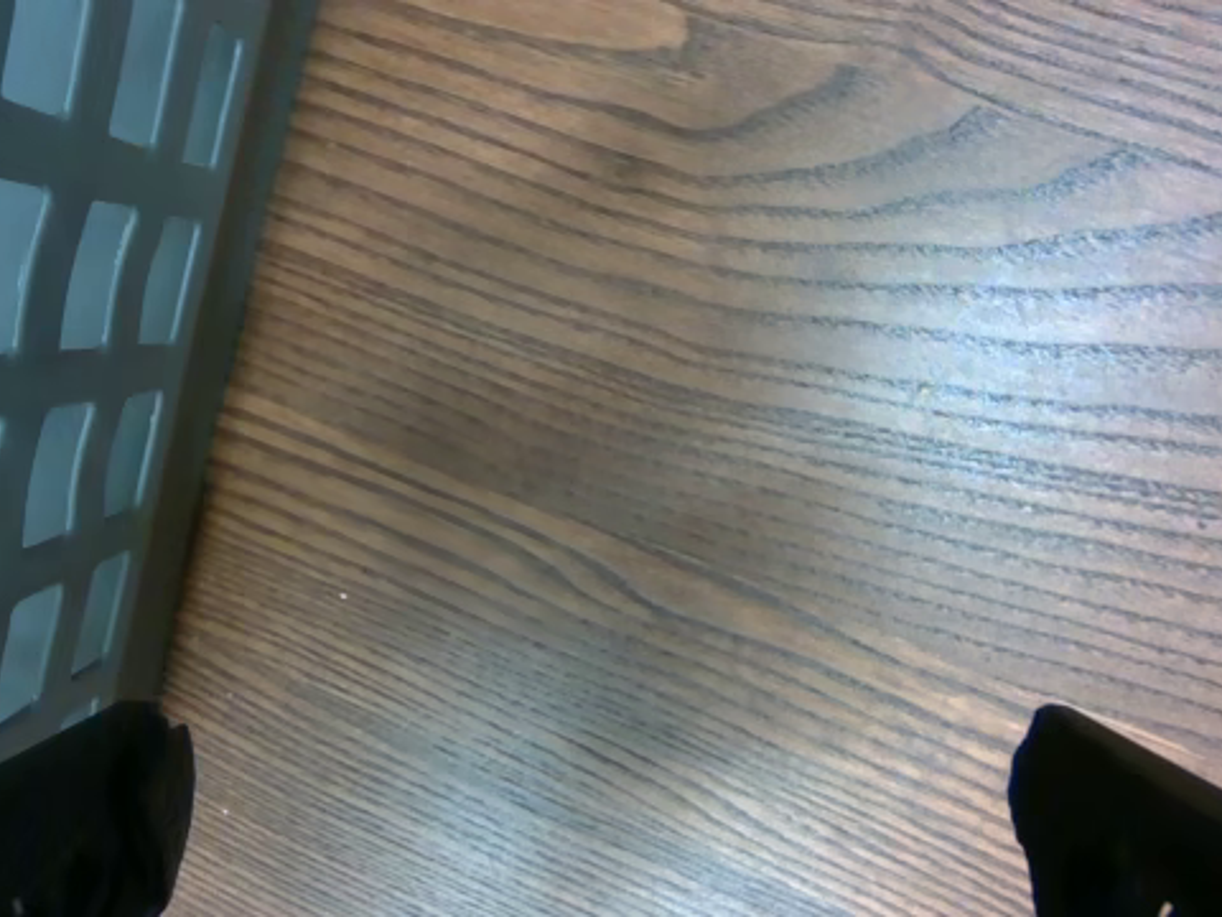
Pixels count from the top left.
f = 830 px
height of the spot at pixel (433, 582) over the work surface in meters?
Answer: 0.000
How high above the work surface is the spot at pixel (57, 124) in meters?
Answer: 0.095
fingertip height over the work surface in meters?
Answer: 0.115
